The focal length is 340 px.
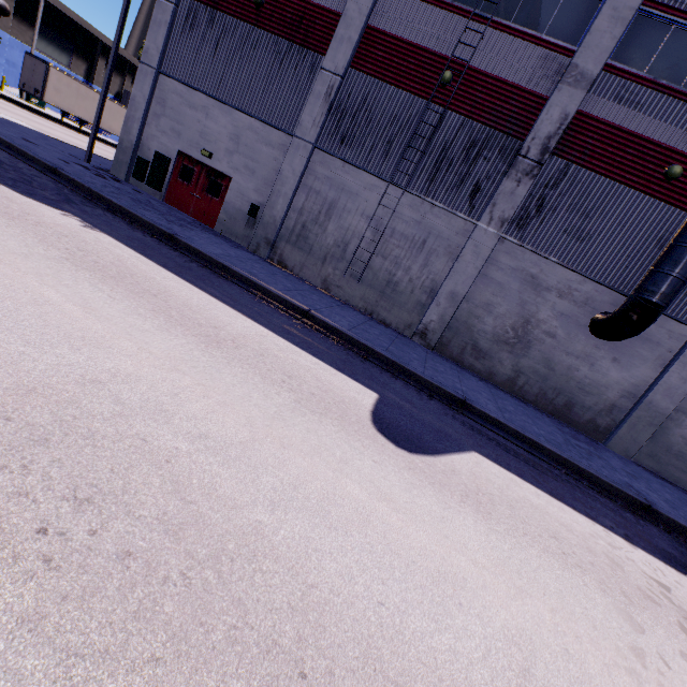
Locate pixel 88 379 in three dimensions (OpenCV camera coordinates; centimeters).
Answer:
(-277, 39, 373)

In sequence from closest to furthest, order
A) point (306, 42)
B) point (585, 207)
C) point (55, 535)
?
point (55, 535), point (585, 207), point (306, 42)

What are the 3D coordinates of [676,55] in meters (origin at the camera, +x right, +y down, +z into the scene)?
(10.31, -8.92, 10.62)

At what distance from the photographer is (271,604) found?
253cm

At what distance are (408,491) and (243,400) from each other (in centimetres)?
257

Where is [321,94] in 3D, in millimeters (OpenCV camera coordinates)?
(-845, -9540, 13188)

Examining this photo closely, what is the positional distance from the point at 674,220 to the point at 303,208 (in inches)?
509

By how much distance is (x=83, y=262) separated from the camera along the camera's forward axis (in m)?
6.41

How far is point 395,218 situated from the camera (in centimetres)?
1341

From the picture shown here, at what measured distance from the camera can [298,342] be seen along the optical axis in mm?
7984

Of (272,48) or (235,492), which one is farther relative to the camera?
(272,48)

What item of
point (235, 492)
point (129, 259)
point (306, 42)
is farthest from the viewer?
point (306, 42)

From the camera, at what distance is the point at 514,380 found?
1321 cm

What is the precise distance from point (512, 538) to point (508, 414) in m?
5.80

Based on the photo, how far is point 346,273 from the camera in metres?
14.2

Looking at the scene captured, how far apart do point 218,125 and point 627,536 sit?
18824 millimetres

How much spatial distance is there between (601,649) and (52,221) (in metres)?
11.6

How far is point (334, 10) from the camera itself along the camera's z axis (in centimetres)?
1280

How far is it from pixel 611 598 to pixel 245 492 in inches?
202

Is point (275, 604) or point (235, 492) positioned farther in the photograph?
point (235, 492)

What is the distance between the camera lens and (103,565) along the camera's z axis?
89.1 inches

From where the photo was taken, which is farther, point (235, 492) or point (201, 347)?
point (201, 347)

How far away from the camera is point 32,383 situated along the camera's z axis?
10.9ft
